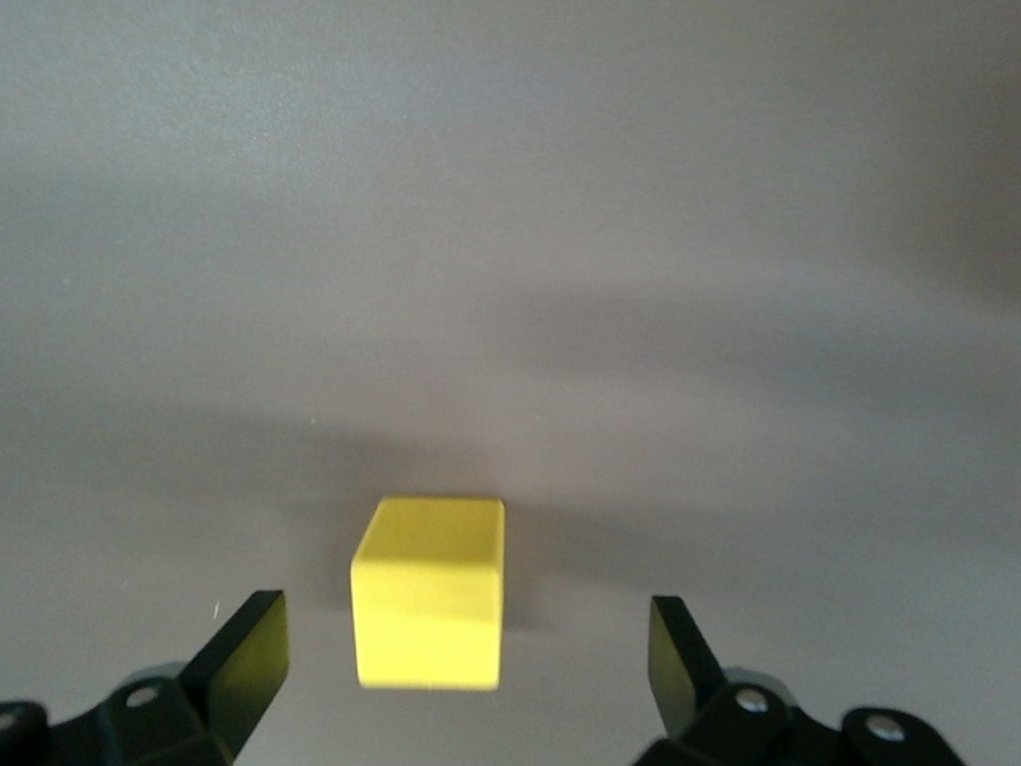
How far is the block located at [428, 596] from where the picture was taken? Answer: 0.204 meters.
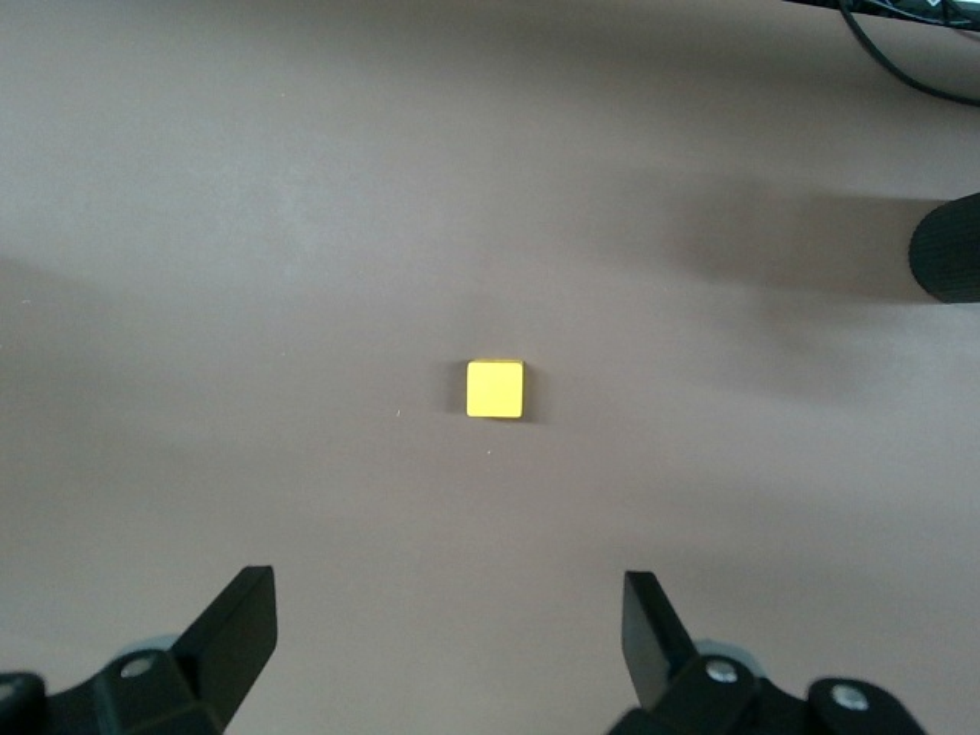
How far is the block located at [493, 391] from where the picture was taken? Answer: 0.533 meters.
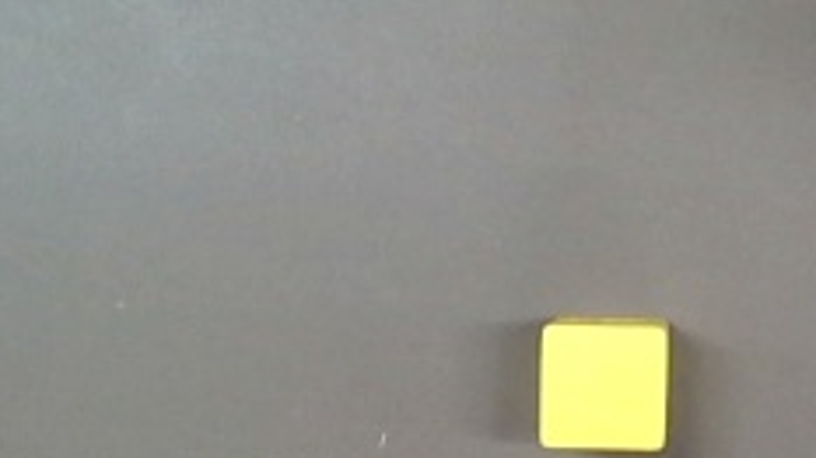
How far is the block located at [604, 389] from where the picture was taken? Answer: 0.534 meters.
